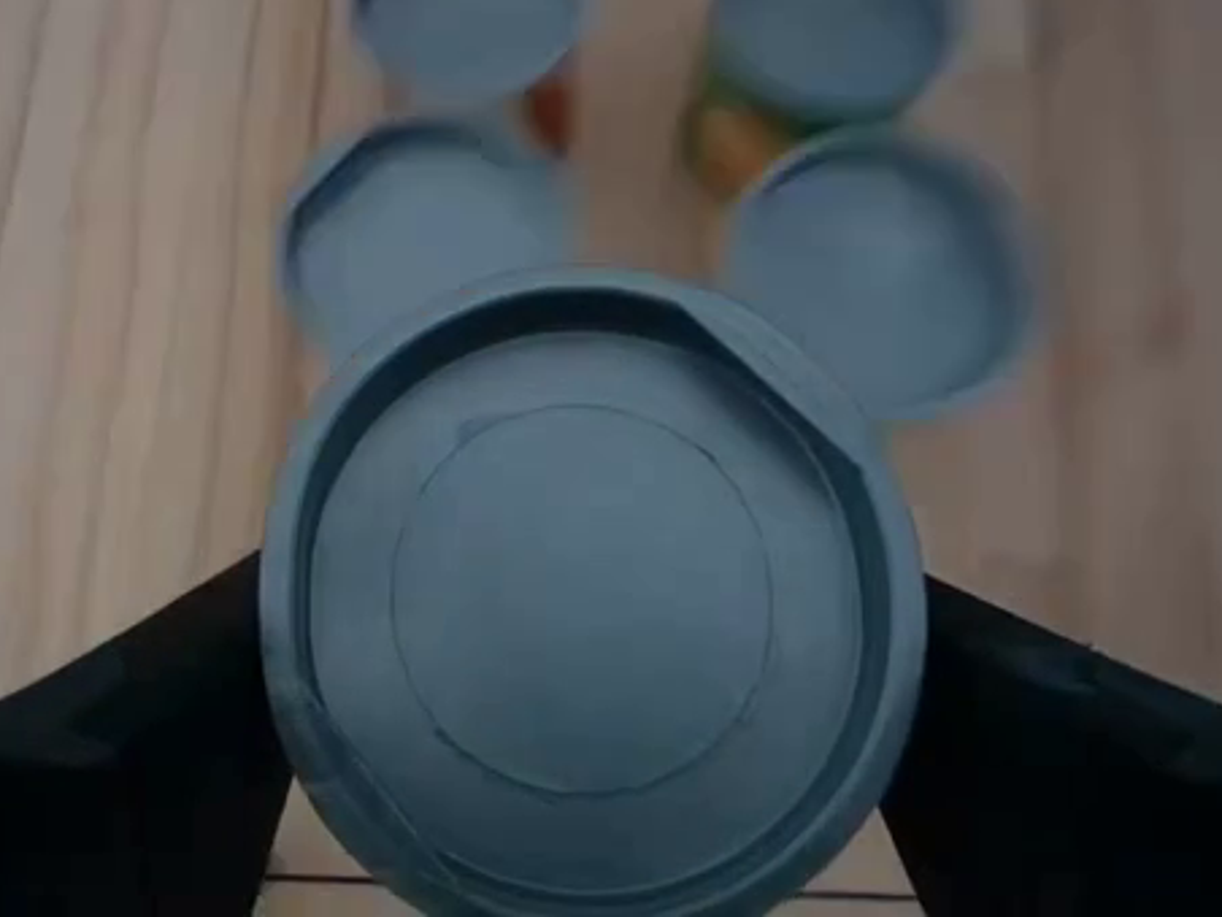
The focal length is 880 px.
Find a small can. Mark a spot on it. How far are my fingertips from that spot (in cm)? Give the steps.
Where the fingertips would meet: at (590, 592), depth ≈ 11.0 cm
Small can: at (831, 25), depth ≈ 22.7 cm
Forward = object depth - fingertip depth = 22.7 - 11.0 = 11.7 cm
Right of the fingertips ≈ 7.4 cm
Down from the fingertips ≈ -12.7 cm
Distance = sqrt(forward^2 + right^2 + down^2) = sqrt(11.7^2 + 7.4^2 + (-12.7)^2) = 18.8 cm
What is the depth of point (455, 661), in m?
0.085
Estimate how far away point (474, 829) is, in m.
0.080
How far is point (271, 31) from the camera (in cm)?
34.7
